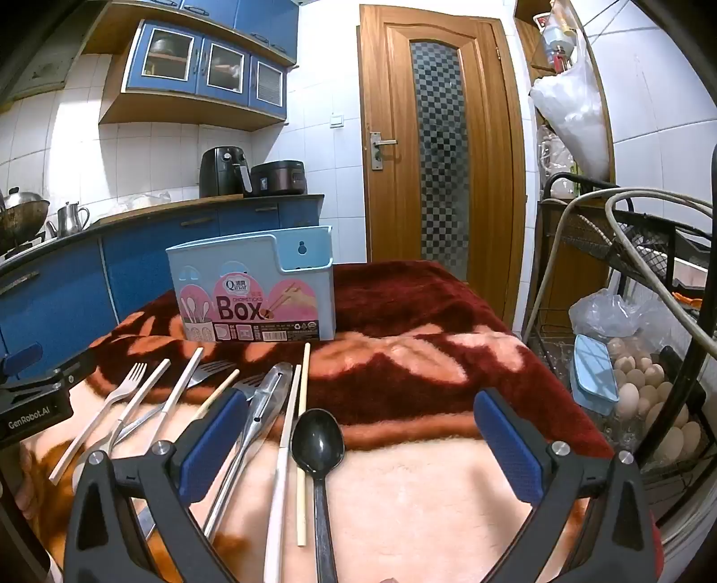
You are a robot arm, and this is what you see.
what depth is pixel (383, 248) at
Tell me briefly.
Measured from the camera, pixel (383, 248) is 123.6 centimetres away.
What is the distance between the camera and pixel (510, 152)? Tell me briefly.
Pixel (510, 152) lies at roughly 105.6 centimetres from the camera.
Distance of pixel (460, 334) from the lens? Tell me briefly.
Along the camera's viewing axis, pixel (460, 334) is 27.0 centimetres out.
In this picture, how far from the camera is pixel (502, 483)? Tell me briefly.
The distance between the lens and pixel (502, 483) is 11.1 centimetres.
